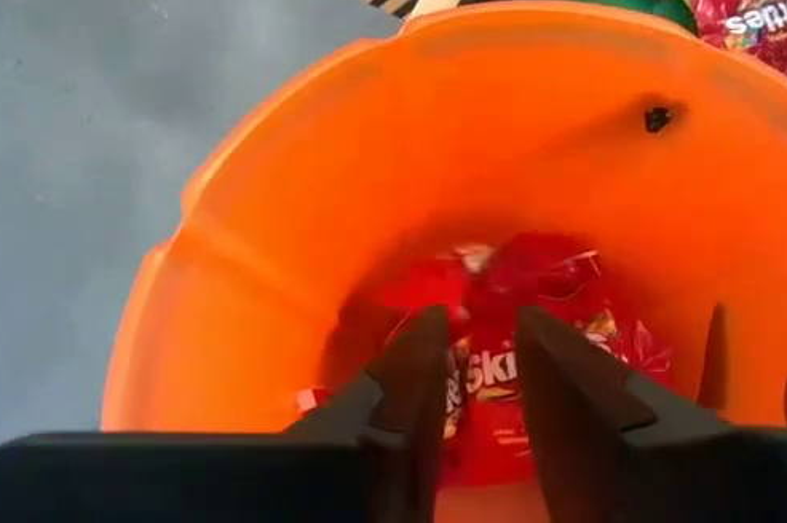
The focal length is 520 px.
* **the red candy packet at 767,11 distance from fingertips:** 26.3 cm
